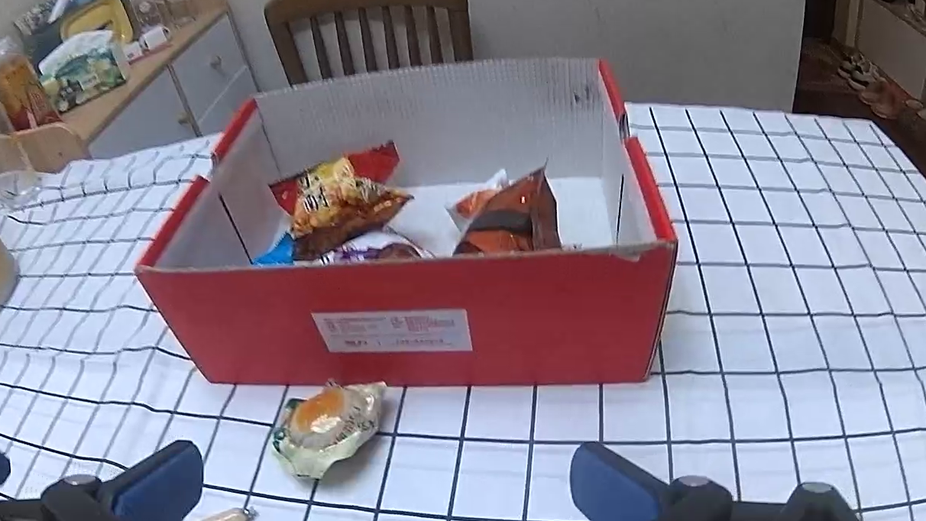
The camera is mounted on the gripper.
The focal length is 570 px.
(1) Which of the orange yolk at 328,423 or the red cardboard box at 554,291 would leave less free room in a box after being packed?
Solution: The red cardboard box.
(2) If an opening were sized for the red cardboard box at 554,291 but the orange yolk at 328,423 needed to pass through, would it be too wide or too narrow?
Solution: Too wide.
